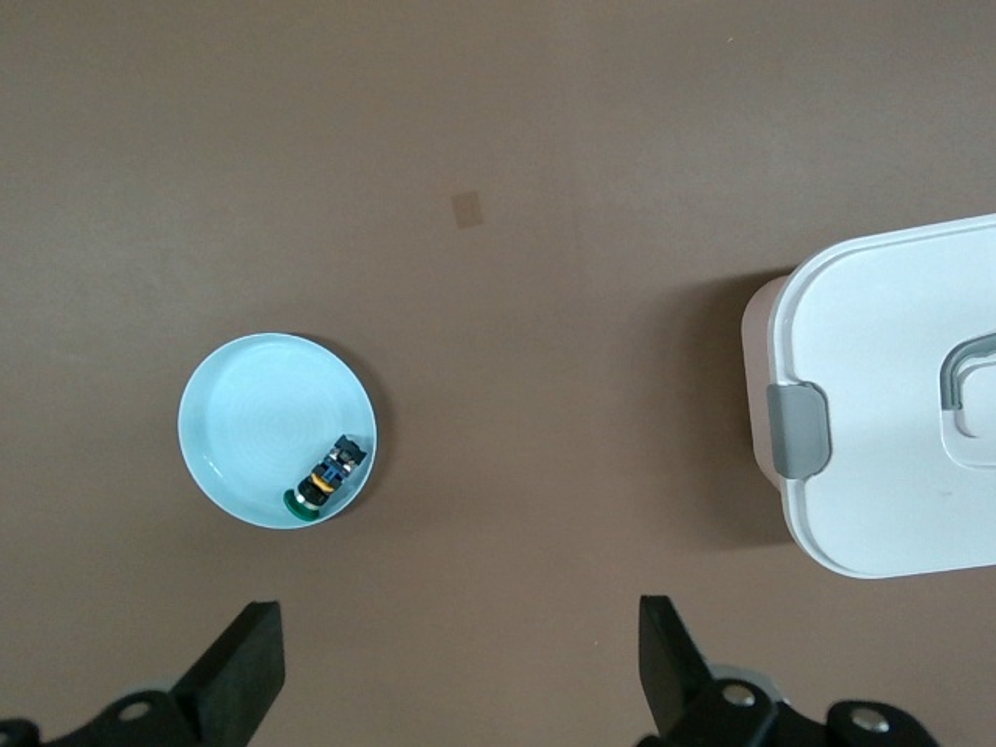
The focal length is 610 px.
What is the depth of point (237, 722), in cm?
12.4
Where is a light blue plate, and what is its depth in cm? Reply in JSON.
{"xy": [268, 403], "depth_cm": 56.7}
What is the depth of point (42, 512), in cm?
59.4
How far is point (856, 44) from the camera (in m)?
0.505
